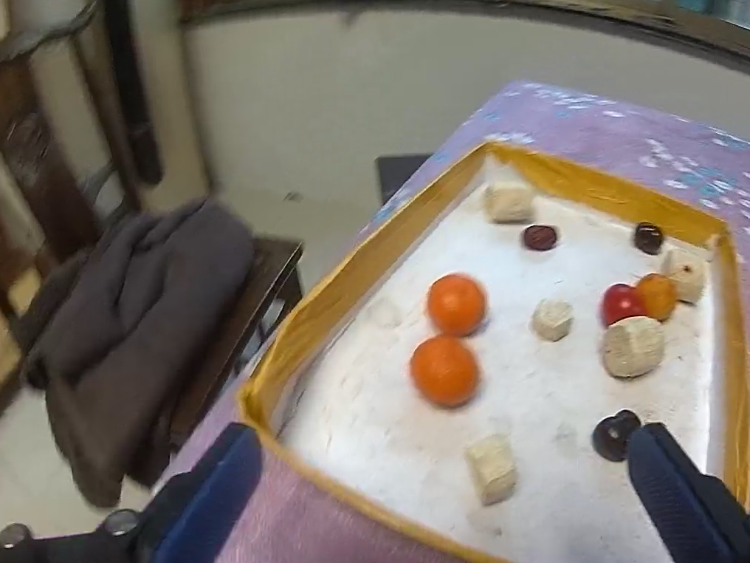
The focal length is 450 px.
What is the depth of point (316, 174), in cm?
174.5
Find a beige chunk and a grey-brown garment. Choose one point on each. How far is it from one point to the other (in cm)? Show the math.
Beige chunk: pixel (489, 458), depth ≈ 18.0 cm
Grey-brown garment: pixel (116, 328), depth ≈ 50.3 cm
Offset in the image plane ≈ 46.5 cm
Depth offset = 50.3 - 18.0 = 32.3 cm
Total distance = √(offset in the image plane² + depth offset²) = √(46.5² + 32.3²) = 56.6 cm
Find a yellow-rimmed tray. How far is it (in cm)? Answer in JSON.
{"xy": [329, 394], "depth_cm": 22.6}
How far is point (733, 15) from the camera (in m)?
1.03
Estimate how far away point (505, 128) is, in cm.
53.3
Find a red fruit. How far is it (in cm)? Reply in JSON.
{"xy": [620, 301], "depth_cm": 26.5}
